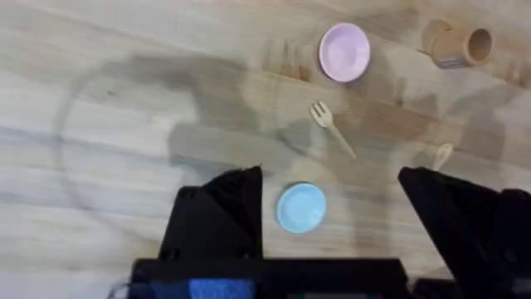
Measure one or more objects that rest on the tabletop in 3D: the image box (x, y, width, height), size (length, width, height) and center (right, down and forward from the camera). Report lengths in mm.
- brown cup: [431, 28, 63, 40]; [61, 54, 59]; [292, -150, 459] mm

